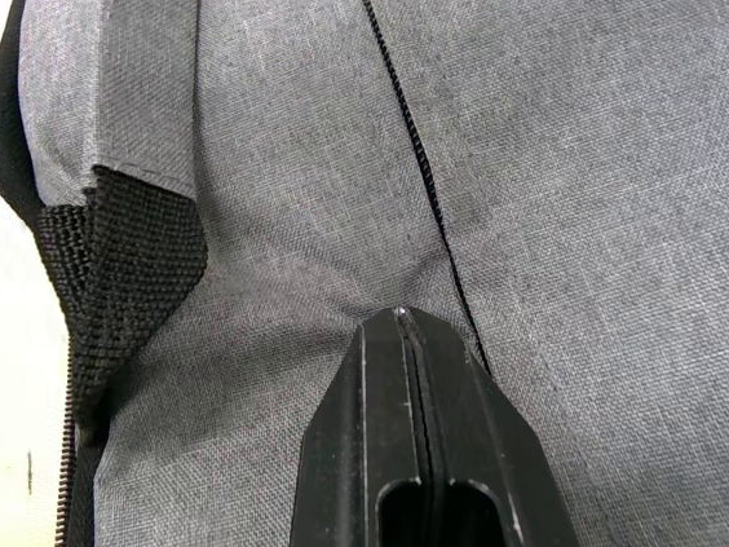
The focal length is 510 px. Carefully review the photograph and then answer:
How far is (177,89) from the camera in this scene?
10.6 centimetres

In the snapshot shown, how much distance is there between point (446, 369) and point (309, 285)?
0.125ft

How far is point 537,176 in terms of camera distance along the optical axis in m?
0.09

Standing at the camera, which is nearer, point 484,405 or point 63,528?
point 484,405

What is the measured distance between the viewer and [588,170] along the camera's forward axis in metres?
0.09

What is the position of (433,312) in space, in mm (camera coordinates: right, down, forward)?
(13, 7, 94)

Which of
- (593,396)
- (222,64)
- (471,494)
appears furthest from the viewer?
(222,64)

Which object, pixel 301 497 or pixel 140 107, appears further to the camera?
pixel 140 107

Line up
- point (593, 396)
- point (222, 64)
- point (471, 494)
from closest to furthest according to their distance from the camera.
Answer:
point (471, 494) → point (593, 396) → point (222, 64)

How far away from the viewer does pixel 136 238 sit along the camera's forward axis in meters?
0.09

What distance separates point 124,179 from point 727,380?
0.10 meters

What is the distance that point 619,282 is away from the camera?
86 millimetres

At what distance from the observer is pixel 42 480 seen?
110 millimetres

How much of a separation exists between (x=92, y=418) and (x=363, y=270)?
0.188ft

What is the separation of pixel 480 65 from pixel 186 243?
0.213ft

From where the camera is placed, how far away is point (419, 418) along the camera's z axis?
2.58 inches

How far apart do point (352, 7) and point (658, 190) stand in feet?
0.23

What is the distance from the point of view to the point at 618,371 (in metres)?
0.08

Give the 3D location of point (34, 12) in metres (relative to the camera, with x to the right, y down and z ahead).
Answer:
(-0.078, -0.062, 0.118)

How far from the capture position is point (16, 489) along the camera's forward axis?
4.51 inches

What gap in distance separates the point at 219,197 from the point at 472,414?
0.07m

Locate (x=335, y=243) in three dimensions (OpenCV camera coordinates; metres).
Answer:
(-0.006, -0.006, 0.102)

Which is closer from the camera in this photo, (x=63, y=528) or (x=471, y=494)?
(x=471, y=494)
